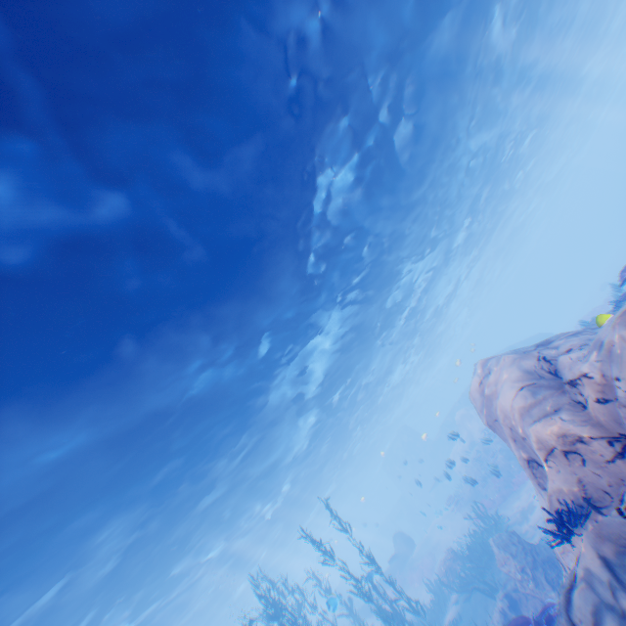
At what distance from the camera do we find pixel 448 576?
17.8 meters

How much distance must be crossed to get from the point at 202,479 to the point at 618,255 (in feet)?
210

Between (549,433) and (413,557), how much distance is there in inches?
1186

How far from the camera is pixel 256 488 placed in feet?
69.7

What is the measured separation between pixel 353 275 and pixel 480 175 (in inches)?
563

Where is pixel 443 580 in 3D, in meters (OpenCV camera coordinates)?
(7.45, 15.26, 17.86)

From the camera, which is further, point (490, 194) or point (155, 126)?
point (490, 194)

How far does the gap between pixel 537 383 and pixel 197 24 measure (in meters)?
9.80

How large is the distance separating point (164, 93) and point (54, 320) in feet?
17.6

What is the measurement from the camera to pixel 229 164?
809cm

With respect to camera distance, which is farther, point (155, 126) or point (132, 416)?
point (132, 416)

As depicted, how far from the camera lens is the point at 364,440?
4125cm

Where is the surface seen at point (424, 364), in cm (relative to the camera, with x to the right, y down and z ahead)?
(1645, 754, 4597)

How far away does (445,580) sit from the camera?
58.3ft

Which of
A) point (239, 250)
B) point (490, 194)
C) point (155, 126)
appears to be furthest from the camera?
point (490, 194)

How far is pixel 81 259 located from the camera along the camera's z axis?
672 cm

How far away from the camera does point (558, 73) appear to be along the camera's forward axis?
23844 mm

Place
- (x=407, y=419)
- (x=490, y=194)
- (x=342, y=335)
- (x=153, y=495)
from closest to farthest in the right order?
(x=153, y=495) < (x=342, y=335) < (x=490, y=194) < (x=407, y=419)

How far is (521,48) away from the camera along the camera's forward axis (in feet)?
55.9

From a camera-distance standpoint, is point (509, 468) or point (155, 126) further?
point (509, 468)

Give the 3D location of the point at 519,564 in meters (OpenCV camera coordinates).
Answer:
(7.32, 8.91, 11.07)

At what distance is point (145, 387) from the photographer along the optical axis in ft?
32.0

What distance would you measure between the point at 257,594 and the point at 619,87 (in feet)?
255
